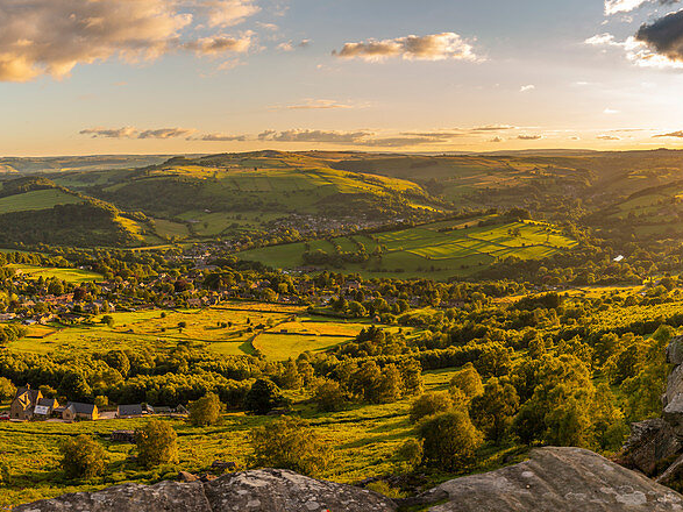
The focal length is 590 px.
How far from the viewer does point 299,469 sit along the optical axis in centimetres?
6599

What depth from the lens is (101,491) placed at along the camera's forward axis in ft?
45.8

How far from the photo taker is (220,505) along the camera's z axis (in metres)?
13.7

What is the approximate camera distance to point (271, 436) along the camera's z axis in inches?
2838

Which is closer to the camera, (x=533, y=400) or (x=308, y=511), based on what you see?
(x=308, y=511)

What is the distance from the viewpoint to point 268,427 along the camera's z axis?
259 feet

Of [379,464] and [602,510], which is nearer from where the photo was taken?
[602,510]

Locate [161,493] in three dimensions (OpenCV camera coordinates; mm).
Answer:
(-3824, 5237, 14028)

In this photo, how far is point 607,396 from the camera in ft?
200

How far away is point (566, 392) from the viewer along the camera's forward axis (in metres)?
60.6

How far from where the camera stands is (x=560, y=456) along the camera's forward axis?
16513mm

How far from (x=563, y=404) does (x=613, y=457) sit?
24499mm

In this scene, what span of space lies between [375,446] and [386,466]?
12375 mm

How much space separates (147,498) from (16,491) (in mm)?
72285

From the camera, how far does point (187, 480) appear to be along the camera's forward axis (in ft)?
51.9

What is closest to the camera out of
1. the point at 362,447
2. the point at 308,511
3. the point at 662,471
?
the point at 308,511

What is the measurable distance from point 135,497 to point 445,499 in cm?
695

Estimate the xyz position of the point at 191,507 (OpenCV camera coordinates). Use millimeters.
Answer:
(-3098, 5419, 13587)

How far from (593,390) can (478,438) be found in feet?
46.5

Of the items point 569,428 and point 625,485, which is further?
point 569,428

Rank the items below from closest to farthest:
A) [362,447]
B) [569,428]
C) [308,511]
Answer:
[308,511]
[569,428]
[362,447]

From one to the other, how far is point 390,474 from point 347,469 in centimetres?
627

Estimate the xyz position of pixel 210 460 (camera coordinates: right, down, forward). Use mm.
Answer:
(-16210, 26325, 80973)
